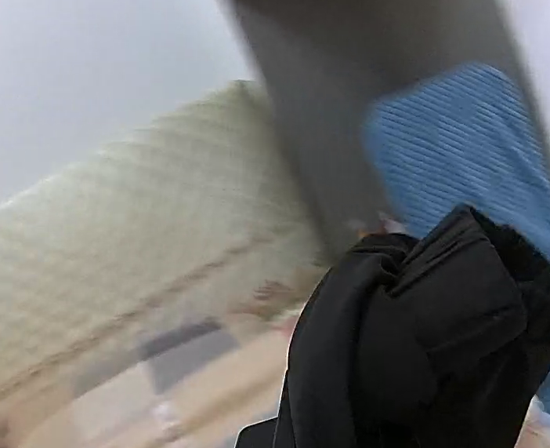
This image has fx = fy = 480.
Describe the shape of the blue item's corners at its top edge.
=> They are rounded.
Check: pixel (132, 358) nearer than 45 cm to camera? Yes or no?
=> no
Give me the range from the camera to pixel (106, 124).
=> about 106.0 cm
What's the depth to the point at (428, 324)?
=> about 8.0 cm
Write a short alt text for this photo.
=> Dark fabric in a blurry, tilted room
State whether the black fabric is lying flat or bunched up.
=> It is bunched up, with visible folds.
